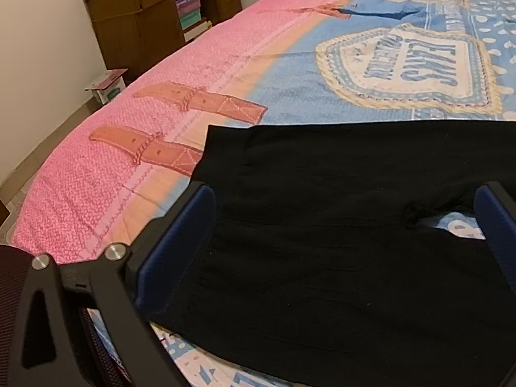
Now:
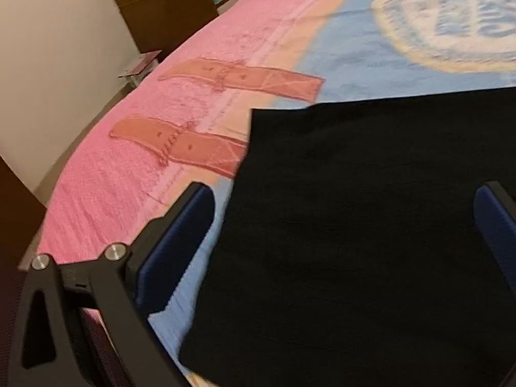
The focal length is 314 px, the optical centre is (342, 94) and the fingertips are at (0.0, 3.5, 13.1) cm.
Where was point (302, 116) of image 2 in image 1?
[246, 134]
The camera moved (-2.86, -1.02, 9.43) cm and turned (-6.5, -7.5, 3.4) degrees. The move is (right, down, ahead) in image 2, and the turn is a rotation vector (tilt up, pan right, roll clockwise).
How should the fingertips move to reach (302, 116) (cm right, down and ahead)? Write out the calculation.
In image 1: (246, 134)
Lens distortion: too large to triangulate
Depth ≈ 30.7 cm
Right of the camera = (x - centre x) · depth / focal length = (302 - 342) · 30.7 / 314 = -3.9 cm
Down from the camera = (y - centre y) · depth / focal length = (116 - 94) · 30.7 / 314 = 2.2 cm
Offset = (right, down, depth) - fingertips = (-3.9, 2.2, 30.7) - (0.0, 3.5, 13.1) = (-3.9, -1.3, 17.6) cm
Between the fingers? no
